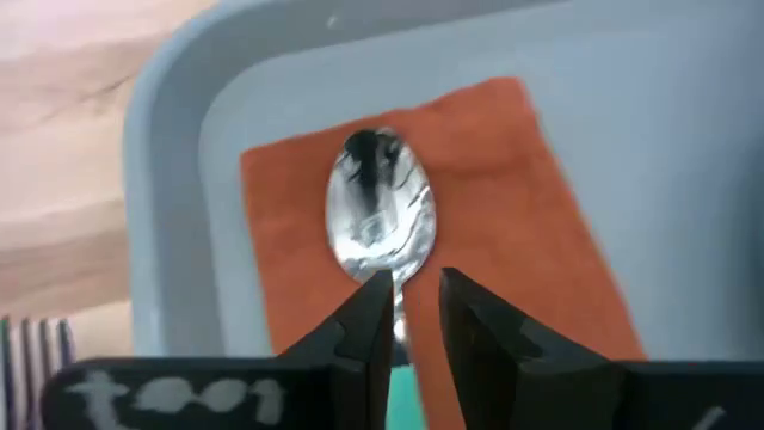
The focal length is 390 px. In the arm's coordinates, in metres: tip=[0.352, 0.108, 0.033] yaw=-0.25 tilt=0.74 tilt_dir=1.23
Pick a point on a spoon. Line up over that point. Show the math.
Spoon: at (380, 215)
Where the gripper would land: (405, 306)
Offset right in the picture ≈ -0.010 m
Offset up in the picture ≈ 0.032 m
Picture right, in the arm's axes = (cos(yaw), sin(yaw)) = (cos(-0.25), sin(-0.25)) = (0.969, -0.247)
Picture up, in the arm's axes = (-sin(yaw), cos(yaw)) = (0.247, 0.969)
Move = offset right · picture right + offset up · picture up = -0.010 · (0.969, -0.247) + 0.032 · (0.247, 0.969) = (-0.002, 0.033) m
New position = tip + move = (0.352, 0.108) + (-0.002, 0.033) = (0.350, 0.141) m
Distance to move = √((-0.002)² + 0.033²) = 0.033 m
Lined up before moving (within 0.02 m)? 0.033 ≥ 0.02, so no
